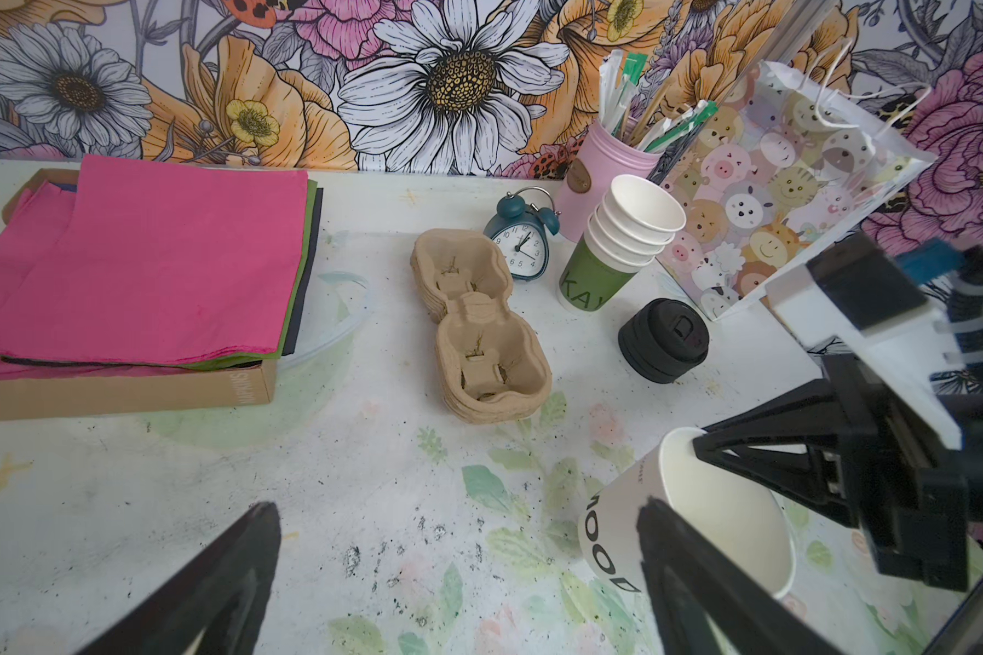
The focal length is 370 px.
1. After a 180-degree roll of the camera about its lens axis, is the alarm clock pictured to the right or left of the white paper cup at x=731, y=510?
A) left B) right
B) right
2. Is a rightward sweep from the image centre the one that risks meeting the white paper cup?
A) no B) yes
B) yes
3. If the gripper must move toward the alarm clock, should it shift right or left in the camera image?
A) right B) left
A) right
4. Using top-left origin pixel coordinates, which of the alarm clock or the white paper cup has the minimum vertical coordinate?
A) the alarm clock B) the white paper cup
A) the alarm clock
